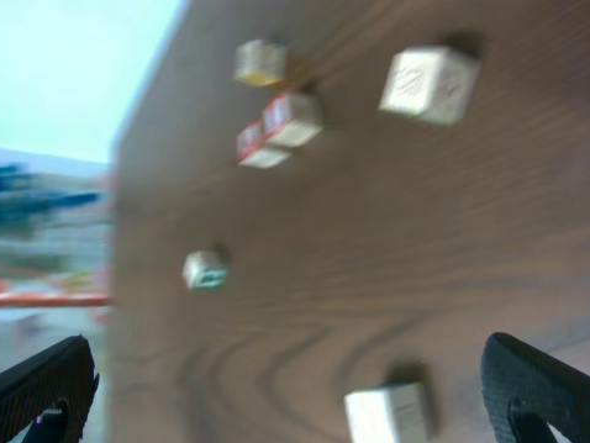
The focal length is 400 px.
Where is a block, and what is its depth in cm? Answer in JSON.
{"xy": [431, 79], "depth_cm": 19.3}
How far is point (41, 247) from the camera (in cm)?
112.8
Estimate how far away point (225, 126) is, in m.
0.452
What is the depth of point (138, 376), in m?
0.678
